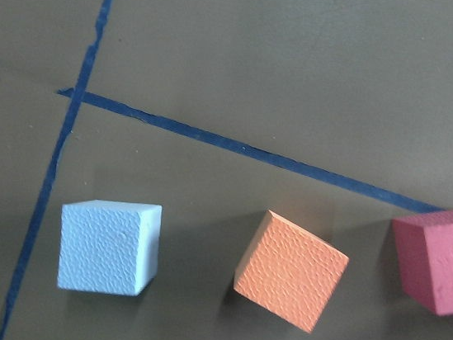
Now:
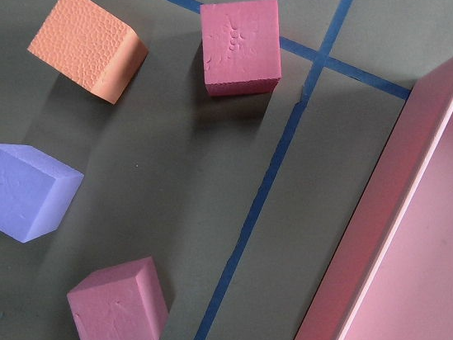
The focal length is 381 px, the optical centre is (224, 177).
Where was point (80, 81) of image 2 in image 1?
[297, 322]
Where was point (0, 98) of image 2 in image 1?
[169, 307]
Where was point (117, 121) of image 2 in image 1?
hidden
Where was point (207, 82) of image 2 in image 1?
[439, 312]
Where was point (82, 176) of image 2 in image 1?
out of view
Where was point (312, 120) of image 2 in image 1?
out of view
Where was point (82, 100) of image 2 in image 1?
hidden
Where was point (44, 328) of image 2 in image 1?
out of view
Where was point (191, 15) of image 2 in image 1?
[373, 202]
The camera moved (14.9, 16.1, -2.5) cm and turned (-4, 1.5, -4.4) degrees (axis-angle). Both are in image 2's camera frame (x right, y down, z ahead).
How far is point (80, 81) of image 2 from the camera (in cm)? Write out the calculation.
In image 1: (297, 322)
Lens distortion: small
Corrected for the turn = (297, 322) rotated by (4, -1.5, 4.4) degrees = (275, 296)
Shift in y = 296 - 81 = 215 px
Pixels from centre = 296 - 177 = 119 px
Depth = (focal length * move down - pixels from centre * move ahead) / shift = (381 * 16.1 - 119 * (-2.5)) / 215 = (6134.1 - (-297.5)) / 215 = 6431.6 / 215 = 29.9 cm
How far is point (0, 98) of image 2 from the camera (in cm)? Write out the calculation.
In image 1: (169, 307)
Lens distortion: small
Corrected for the turn = (169, 307) rotated by (4, -1.5, 4.4) degrees = (151, 274)
Shift in y = 274 - 98 = 176 px
Pixels from centre = 274 - 177 = 97 px
Depth = (focal length * move down - pixels from centre * move ahead) / shift = (381 * 16.1 - 97 * (-2.5)) / 176 = (6134.1 - (-242.5)) / 176 = 6376.6 / 176 = 36.2 cm
